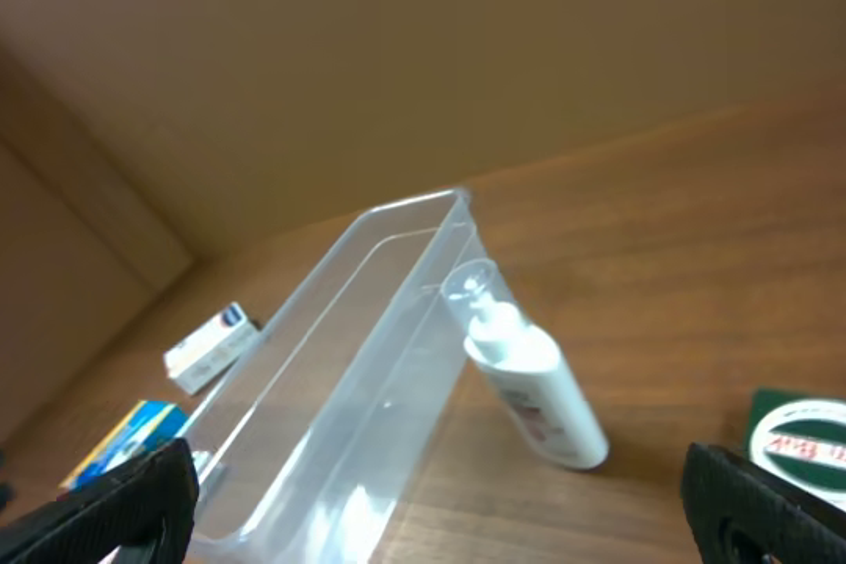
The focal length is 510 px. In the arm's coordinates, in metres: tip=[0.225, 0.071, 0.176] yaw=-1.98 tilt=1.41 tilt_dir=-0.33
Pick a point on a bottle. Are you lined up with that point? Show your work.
Bottle: at (514, 351)
Going straight down, the gripper lands: below the picture
Error right in the picture ≈ -0.012 m
Error up in the picture ≈ 0.127 m
Picture right, in the arm's axes = (cos(yaw), sin(yaw)) = (cos(-1.98), sin(-1.98)) = (-0.398, -0.917)
Picture up, in the arm's axes = (-sin(yaw), cos(yaw)) = (0.917, -0.398)
Move = error right × picture right + error up × picture up = -0.012 × (-0.398, -0.917) + 0.127 × (0.917, -0.398) = (0.121, -0.040) m
Goal = tip + move = (0.225, 0.071) + (0.121, -0.040) = (0.346, 0.031) m
Length of the move = √(0.121² + (-0.040)²) = 0.127 m
Lined up (within 0.02 m)? 0.127 ≥ 0.02, so no
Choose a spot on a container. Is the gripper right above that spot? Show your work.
Container: at (312, 436)
Going straight down, the gripper lands: below the picture
Error right in the picture ≈ -0.132 m
Error up in the picture ≈ 0.119 m
Picture right, in the arm's axes = (cos(yaw), sin(yaw)) = (cos(-1.98), sin(-1.98)) = (-0.398, -0.917)
Picture up, in the arm's axes = (-sin(yaw), cos(yaw)) = (0.917, -0.398)
Move = error right × picture right + error up × picture up = -0.132 × (-0.398, -0.917) + 0.119 × (0.917, -0.398) = (0.162, 0.074) m
Goal = tip + move = (0.225, 0.071) + (0.162, 0.074) = (0.387, 0.145) m
Length of the move = √(0.162² + 0.074²) = 0.178 m
Lined up (within 0.02 m)? 0.178 ≥ 0.02, so no
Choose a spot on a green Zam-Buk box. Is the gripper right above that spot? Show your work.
Green Zam-Buk box: at (842, 447)
Going straight down, the gripper lands: below the picture
Error right in the picture ≈ 0.107 m
Error up in the picture ≈ 0.081 m
Picture right, in the arm's axes = (cos(yaw), sin(yaw)) = (cos(-1.98), sin(-1.98)) = (-0.398, -0.917)
Picture up, in the arm's axes = (-sin(yaw), cos(yaw)) = (0.917, -0.398)
Move = error right × picture right + error up × picture up = 0.107 × (-0.398, -0.917) + 0.081 × (0.917, -0.398) = (0.032, -0.130) m
Goal = tip + move = (0.225, 0.071) + (0.032, -0.130) = (0.257, -0.059) m
Length of the move = √(0.032² + (-0.130)²) = 0.134 m
Lined up (within 0.02 m)? 0.134 ≥ 0.02, so no
